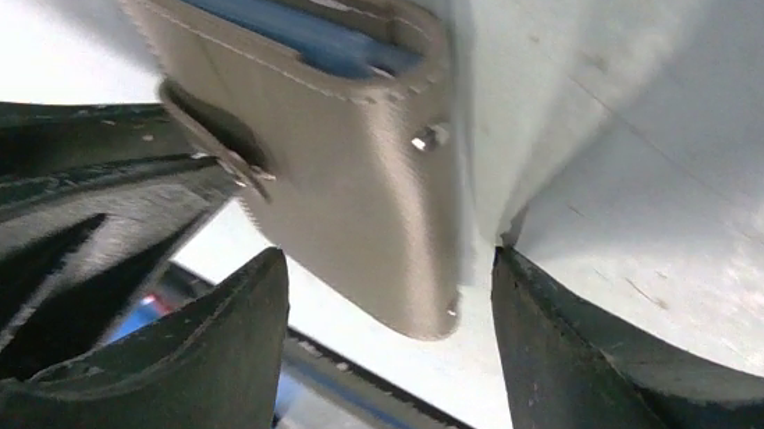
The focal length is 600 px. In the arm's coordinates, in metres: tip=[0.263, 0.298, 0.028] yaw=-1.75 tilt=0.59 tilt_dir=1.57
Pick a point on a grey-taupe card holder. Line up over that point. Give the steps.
Grey-taupe card holder: pixel (331, 145)
Spot straight below the gripper: (389, 259)
Gap right in the picture ≈ -0.010 m
Gap up in the picture ≈ 0.045 m
Picture right, in the arm's axes = (cos(yaw), sin(yaw)) = (cos(-1.75), sin(-1.75)) = (-0.178, -0.984)
Picture up, in the arm's axes = (-sin(yaw), cos(yaw)) = (0.984, -0.178)
Move = gap right × picture right + gap up × picture up = -0.010 × (-0.178, -0.984) + 0.045 × (0.984, -0.178) = (0.046, 0.002) m
Goal = tip + move = (0.263, 0.298) + (0.046, 0.002) = (0.309, 0.300) m
Length of the move = √(0.046² + 0.002²) = 0.046 m
Lined up before the move (within 0.02 m)? 0.046 ≥ 0.02, so no
